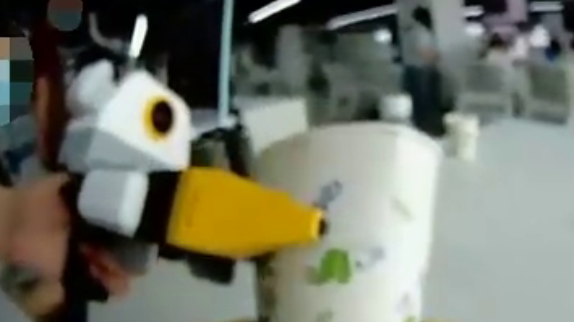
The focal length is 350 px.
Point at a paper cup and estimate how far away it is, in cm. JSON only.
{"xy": [341, 300], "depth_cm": 9.6}
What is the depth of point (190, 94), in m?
0.641
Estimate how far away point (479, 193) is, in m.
0.525
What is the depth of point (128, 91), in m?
0.165
